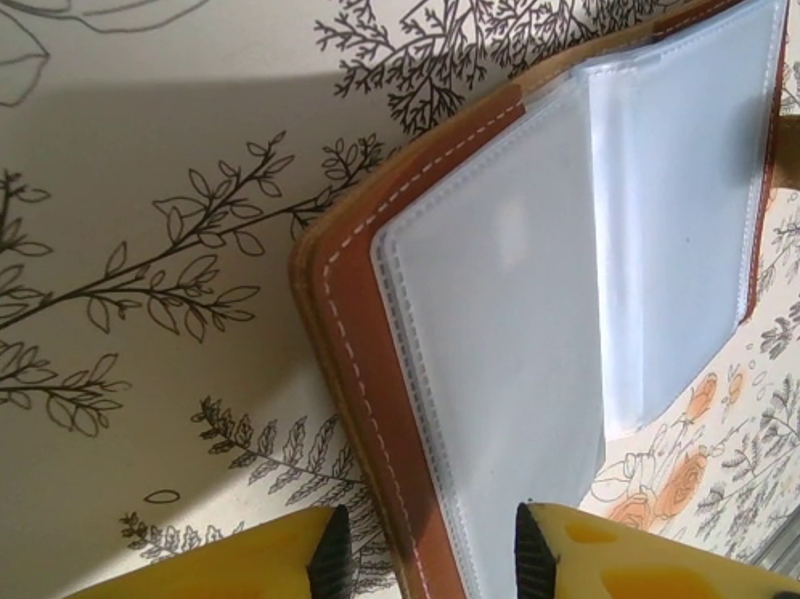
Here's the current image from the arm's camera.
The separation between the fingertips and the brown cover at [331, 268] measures 4.4 cm.
